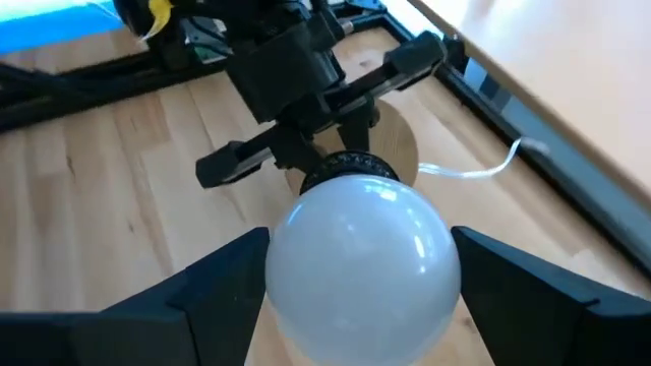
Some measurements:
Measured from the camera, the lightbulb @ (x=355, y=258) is 3.5 in away.
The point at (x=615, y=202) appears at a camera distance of 16.2 in.
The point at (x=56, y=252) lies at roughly 14.0 in from the camera.
